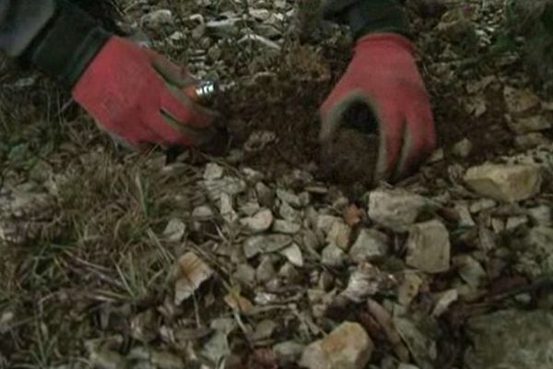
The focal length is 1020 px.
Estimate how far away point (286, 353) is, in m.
1.128
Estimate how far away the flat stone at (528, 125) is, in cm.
140.3
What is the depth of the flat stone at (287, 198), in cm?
130.5
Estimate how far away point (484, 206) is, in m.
1.298
